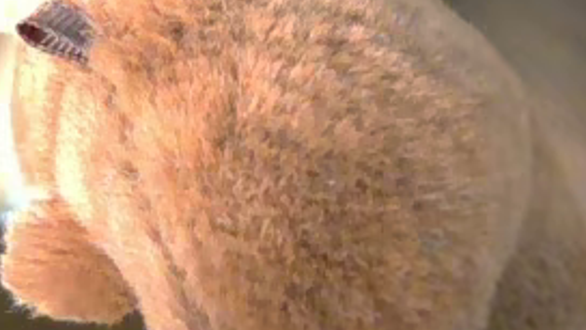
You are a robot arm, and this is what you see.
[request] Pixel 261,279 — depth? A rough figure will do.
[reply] 7 cm
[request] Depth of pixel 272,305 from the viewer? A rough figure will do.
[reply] 6 cm
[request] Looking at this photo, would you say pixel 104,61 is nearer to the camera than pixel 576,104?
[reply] yes
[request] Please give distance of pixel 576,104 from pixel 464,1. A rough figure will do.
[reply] 7 cm
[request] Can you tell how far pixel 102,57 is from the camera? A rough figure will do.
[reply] 8 cm
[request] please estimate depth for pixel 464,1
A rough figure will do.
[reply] 34 cm
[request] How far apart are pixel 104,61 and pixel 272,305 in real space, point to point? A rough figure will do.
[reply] 3 cm
